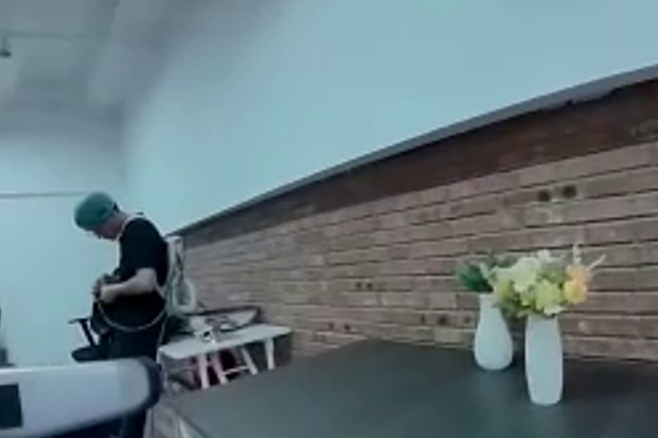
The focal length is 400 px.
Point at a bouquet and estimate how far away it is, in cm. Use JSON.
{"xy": [545, 282], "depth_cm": 71.5}
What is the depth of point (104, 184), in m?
3.81
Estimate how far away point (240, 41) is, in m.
1.90
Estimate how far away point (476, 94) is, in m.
1.00
